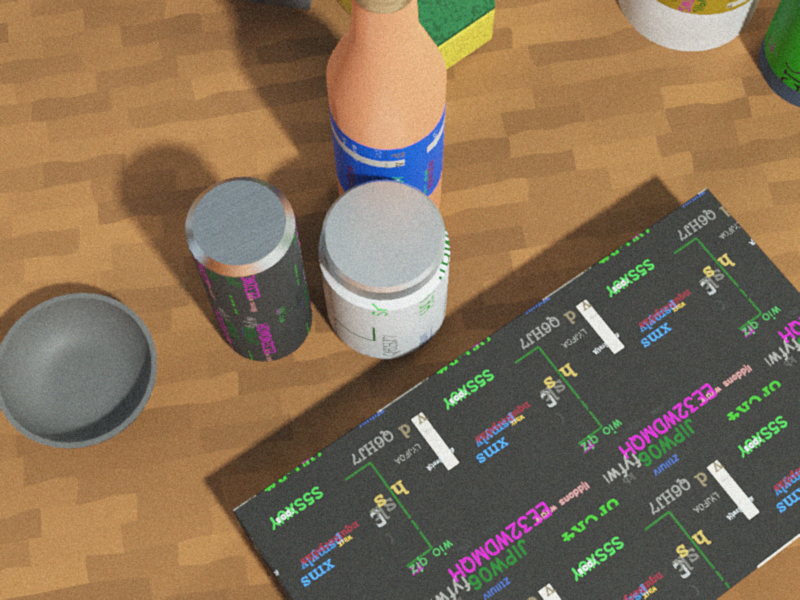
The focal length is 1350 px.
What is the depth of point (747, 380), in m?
0.703
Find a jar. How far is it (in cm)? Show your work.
Position in the image: (384, 268)
Opposite edges: (321, 269), (448, 269)
Apparent size = 448 - 321 = 127 px
Physical size: about 6.5 cm
Distance from the camera = focal length * physical size / apparent size = 1350 * 6.5 / 127 = 69.1 cm
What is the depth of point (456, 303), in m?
0.775
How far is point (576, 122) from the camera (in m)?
0.817
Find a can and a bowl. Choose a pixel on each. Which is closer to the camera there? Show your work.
Can: at (251, 266), depth: about 64.0 cm
Bowl: at (76, 370), depth: about 75.7 cm
Compare the depths: 64.0 < 75.7
Closer: can
